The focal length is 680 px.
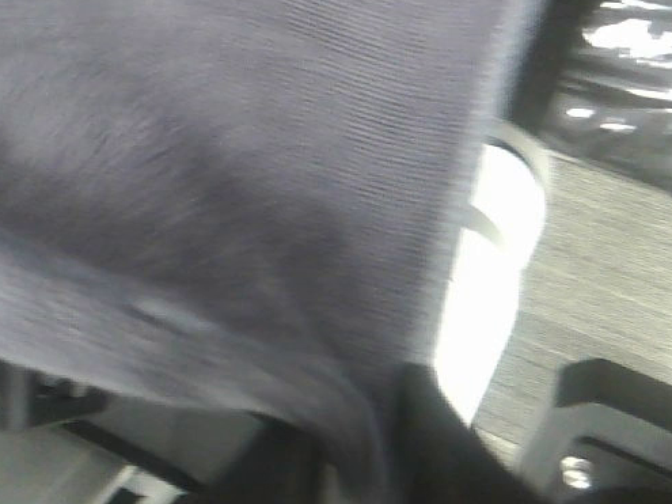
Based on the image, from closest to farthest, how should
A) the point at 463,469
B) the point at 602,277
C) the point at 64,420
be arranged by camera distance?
the point at 463,469, the point at 64,420, the point at 602,277

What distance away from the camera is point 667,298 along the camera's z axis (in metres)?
0.870

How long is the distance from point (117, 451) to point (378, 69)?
0.303 meters

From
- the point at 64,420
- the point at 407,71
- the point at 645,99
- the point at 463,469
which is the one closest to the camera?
the point at 463,469

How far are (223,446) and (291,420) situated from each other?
0.880ft

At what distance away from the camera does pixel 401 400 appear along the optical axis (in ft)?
0.347

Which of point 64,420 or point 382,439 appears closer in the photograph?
point 382,439

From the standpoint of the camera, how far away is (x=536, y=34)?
0.674 ft

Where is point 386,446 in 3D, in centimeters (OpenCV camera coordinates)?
(0.8, 2.9, 10.3)

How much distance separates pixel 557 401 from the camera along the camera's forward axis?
216mm

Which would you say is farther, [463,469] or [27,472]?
[27,472]

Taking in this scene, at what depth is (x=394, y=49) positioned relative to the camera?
0.469ft

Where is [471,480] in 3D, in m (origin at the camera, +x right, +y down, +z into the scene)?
(0.016, 0.027, 0.081)

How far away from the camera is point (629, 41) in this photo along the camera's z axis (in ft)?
0.644

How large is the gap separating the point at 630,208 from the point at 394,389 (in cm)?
82.1

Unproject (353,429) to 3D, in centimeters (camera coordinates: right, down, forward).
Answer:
(0.3, 2.6, 10.0)

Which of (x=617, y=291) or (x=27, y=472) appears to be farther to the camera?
(x=617, y=291)

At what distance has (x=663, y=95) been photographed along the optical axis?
0.652 ft

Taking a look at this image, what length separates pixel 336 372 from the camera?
0.363ft

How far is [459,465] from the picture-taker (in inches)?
3.33

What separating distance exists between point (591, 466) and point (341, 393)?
150mm
